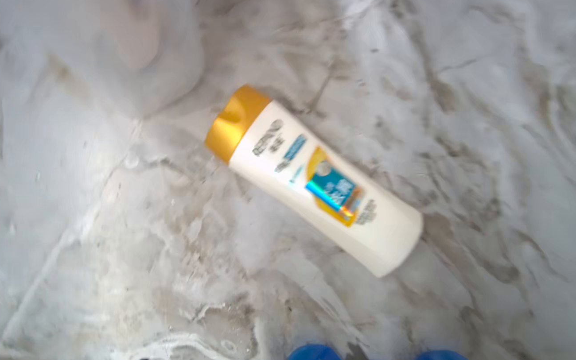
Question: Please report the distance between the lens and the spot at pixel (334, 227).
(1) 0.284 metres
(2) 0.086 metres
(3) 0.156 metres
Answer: 3

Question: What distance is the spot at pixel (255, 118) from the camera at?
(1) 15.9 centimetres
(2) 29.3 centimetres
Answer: 1

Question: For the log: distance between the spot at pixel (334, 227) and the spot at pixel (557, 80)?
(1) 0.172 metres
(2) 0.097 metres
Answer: 1

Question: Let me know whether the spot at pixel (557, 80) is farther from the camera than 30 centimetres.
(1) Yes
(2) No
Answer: 2

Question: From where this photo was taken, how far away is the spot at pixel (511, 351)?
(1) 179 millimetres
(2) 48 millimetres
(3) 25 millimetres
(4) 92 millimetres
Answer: 1

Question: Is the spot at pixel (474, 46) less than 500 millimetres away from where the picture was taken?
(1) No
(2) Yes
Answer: 2

